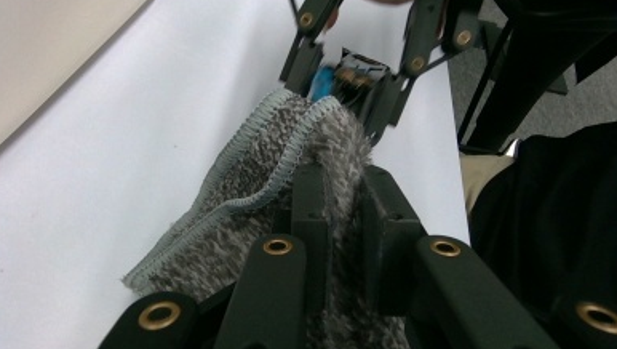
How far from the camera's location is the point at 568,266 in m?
0.279

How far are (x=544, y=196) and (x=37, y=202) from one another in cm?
41.4

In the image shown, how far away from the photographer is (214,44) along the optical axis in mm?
288

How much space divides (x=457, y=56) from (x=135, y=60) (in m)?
1.286

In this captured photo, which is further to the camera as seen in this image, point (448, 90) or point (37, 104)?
point (448, 90)

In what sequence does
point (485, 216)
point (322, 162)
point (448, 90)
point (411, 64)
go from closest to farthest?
point (322, 162)
point (411, 64)
point (448, 90)
point (485, 216)

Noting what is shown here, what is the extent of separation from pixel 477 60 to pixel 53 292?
1447mm

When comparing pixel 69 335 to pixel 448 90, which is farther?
pixel 448 90

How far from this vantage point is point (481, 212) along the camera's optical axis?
362mm

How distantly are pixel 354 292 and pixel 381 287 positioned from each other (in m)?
0.013

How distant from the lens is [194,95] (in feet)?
0.865

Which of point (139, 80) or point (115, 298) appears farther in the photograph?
point (139, 80)

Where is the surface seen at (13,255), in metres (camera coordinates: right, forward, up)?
(-0.170, 0.199, -0.046)

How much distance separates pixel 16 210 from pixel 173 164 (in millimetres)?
94

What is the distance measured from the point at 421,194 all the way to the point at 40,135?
266mm

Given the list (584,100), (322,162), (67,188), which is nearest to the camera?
(322,162)

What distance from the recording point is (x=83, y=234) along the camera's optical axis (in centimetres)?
20.9

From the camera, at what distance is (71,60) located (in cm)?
24.1

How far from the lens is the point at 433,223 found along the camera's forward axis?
23.9 centimetres

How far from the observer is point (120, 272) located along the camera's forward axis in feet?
0.661

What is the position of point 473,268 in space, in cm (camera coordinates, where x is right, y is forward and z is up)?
(3.1, 6.4, -1.7)

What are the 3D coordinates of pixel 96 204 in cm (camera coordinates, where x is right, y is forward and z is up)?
(-13.4, 21.8, -1.9)

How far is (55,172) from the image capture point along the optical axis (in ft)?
0.733
